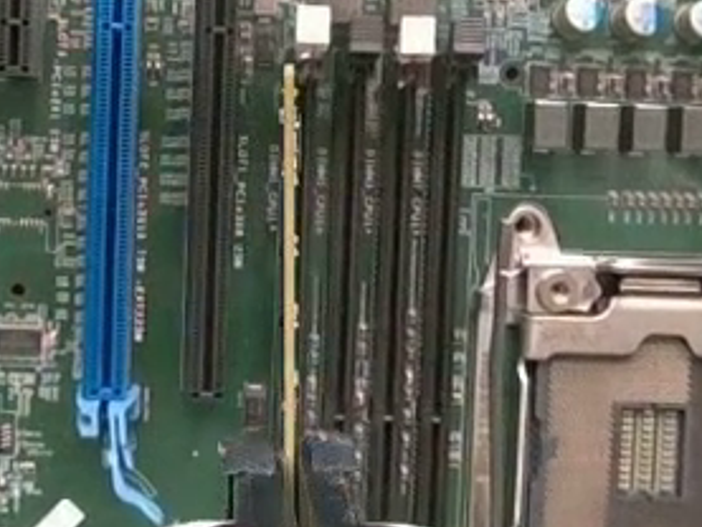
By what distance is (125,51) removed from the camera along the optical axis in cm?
19.0

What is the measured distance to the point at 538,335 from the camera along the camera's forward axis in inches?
8.53

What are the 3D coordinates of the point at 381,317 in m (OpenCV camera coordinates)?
(0.006, 0.011, 0.213)

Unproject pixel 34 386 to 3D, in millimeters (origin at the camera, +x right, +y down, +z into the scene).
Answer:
(-67, 26, 207)

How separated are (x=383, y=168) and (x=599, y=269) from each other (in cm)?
5.0

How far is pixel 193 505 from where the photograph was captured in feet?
0.708

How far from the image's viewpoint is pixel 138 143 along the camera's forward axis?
0.202m

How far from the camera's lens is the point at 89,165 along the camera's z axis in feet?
0.639

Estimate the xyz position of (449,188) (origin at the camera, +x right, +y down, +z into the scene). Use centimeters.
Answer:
(2.0, -1.6, 21.2)

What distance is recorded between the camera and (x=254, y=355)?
0.213m

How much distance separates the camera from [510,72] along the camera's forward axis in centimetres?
21.3

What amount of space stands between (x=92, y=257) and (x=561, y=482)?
0.359ft

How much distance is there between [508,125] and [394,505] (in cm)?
8.3

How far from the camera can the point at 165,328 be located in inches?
8.26

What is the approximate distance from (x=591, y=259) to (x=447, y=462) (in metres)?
0.052

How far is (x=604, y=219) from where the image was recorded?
0.723 ft
